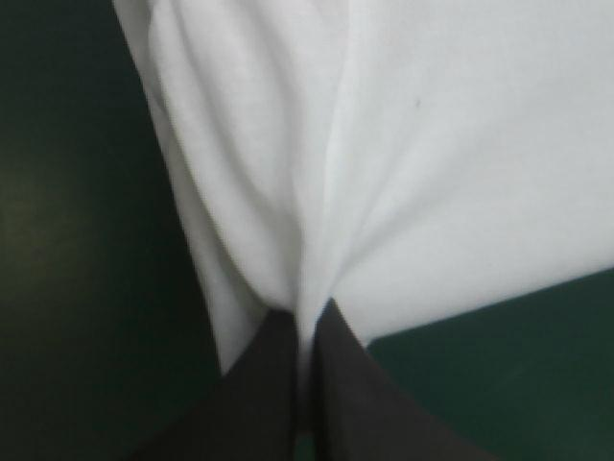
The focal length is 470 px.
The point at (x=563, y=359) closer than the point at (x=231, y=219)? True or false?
False
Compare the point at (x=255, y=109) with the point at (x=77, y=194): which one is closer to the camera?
The point at (x=255, y=109)
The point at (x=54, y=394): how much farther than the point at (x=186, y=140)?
28 mm
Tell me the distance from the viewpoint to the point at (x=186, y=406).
166 mm
